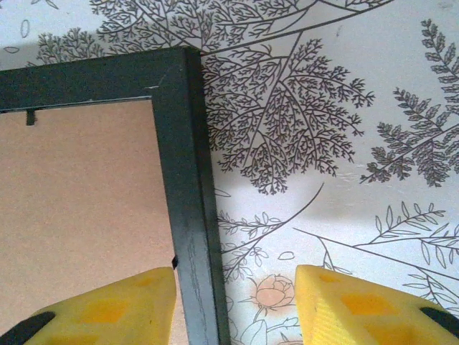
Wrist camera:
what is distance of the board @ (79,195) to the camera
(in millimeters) Depth: 125 mm.
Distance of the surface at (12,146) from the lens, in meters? It's 0.126 m away.
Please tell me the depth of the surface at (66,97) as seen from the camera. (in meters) It's 0.106 m away.
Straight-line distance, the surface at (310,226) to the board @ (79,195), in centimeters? Just about 10.2 cm.
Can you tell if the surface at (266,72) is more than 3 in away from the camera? yes
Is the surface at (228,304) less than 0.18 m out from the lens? yes
